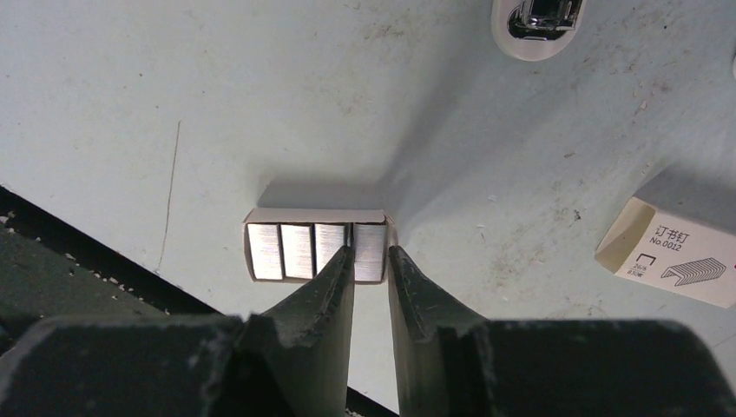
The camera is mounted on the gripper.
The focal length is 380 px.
If I drew a straight line from the small cream box at 673,257 to the point at 313,36, how long would it be? [inches] Reply in plain English. Answer "n/a" if you can't see it.
Answer:
6.3 inches or so.
How far is the point at 121,257 from me, looking through this camera? [inches] Reply in plain English.
Answer:
6.8 inches from the camera.
